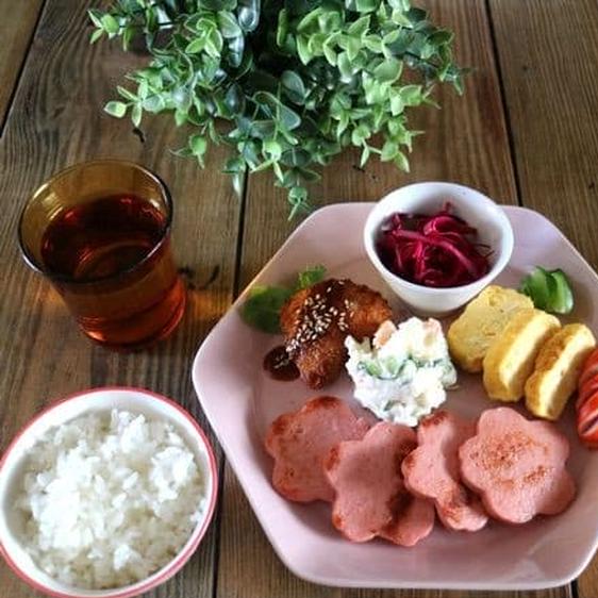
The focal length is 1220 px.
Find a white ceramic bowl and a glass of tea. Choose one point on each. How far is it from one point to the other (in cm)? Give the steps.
White ceramic bowl: at (429, 205), depth ≈ 66.3 cm
Glass of tea: at (106, 250), depth ≈ 64.6 cm
Offset in the image plane ≈ 17.3 cm
Depth offset = 66.3 − 64.6 = 1.7 cm
Total distance = √(offset in the image plane² + depth offset²) = √(17.3² + 1.7²) = 17.4 cm
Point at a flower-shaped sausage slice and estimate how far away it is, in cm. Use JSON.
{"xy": [377, 487], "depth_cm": 58.0}
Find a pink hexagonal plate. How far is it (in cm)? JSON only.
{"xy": [443, 548], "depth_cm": 57.9}
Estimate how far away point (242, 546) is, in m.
0.593
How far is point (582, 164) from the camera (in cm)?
72.8
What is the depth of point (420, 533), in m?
0.573
